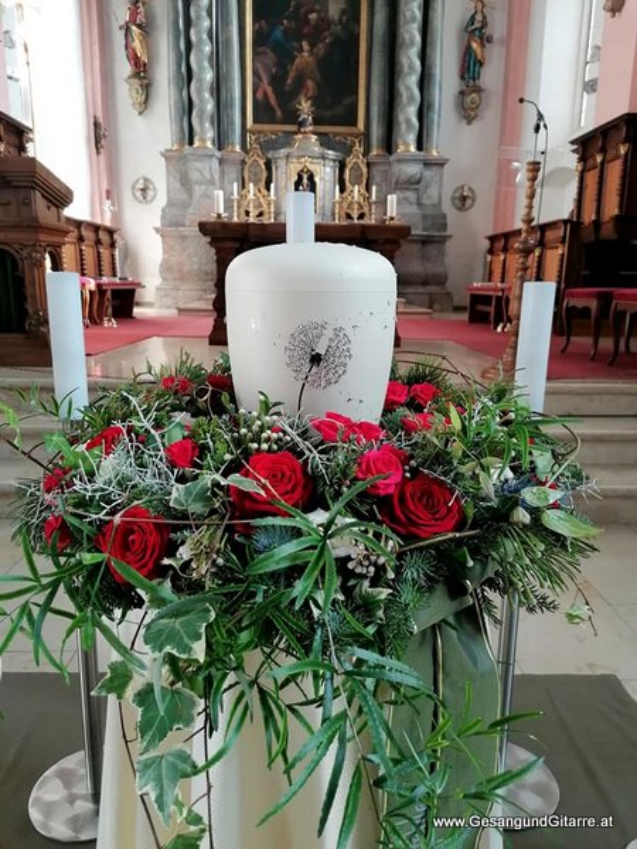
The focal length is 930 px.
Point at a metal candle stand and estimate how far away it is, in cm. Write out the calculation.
Pixel: (74, 773)
Opposite edges: (60, 842), (94, 645)
Size in the image = sqrt((94 - 60)^2 + (842 - 645)^2) = 200 px
Physical size: about 37.1 cm
Depth = focal length * physical size / size in the image = 930 * 37.1 / 200 = 172.5 cm
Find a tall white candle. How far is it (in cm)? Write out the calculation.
Pixel: (67, 341)
Opposite edges: (61, 272), (72, 418)
Size in the image = sqrt((72 - 61)^2 + (418 - 272)^2) = 146 px
Physical size: about 21.9 cm
Depth = focal length * physical size / size in the image = 930 * 21.9 / 146 = 139.5 cm
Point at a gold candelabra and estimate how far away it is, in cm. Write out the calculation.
Pixel: (520, 279)
Opposite edges: (503, 378), (537, 160)
Size in the image = sqrt((537 - 503)^2 + (378 - 160)^2) = 221 px
Physical size: about 91.5 cm
Depth = focal length * physical size / size in the image = 930 * 91.5 / 221 = 385.0 cm
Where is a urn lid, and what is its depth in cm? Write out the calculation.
Pixel: (312, 269)
Opposite edges: (228, 268), (395, 272)
Size in the image = sqrt((395 - 228)^2 + (272 - 268)^2) = 167 px
Physical size: about 22.6 cm
Depth = focal length * physical size / size in the image = 930 * 22.6 / 167 = 125.9 cm
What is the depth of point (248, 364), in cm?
132.3
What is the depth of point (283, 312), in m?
1.259
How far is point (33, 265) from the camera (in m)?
3.872
